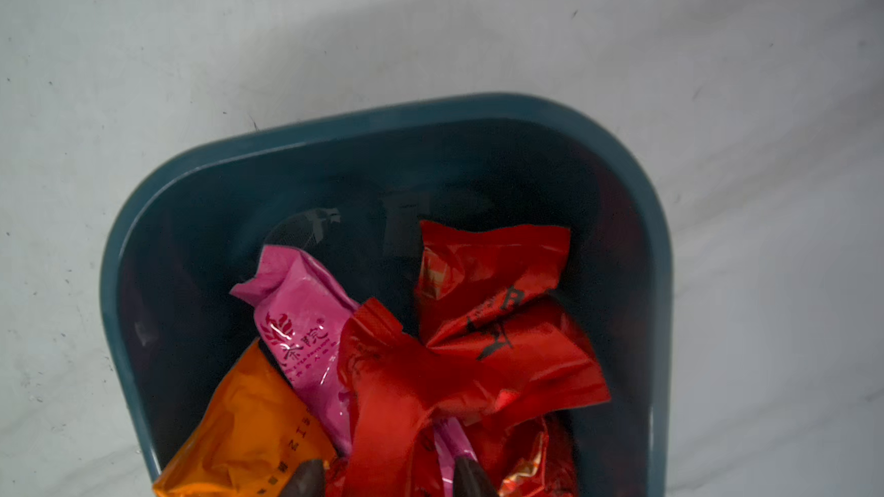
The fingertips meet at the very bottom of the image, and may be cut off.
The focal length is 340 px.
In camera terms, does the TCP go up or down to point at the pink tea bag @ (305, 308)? up
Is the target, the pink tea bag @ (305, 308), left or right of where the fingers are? left
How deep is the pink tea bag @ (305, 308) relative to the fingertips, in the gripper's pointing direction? 4.5 cm
